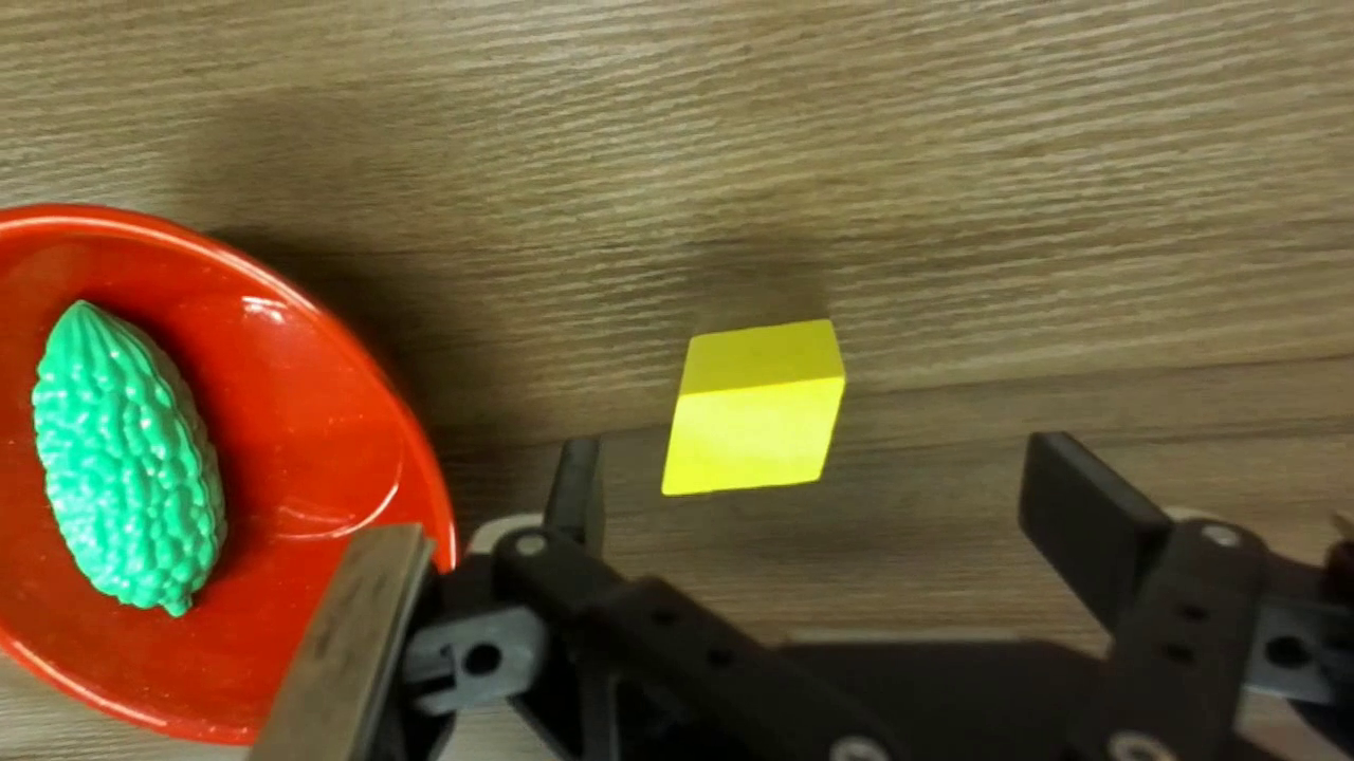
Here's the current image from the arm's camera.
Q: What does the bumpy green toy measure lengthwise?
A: 9.8 cm
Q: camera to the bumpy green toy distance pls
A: 21.1 cm
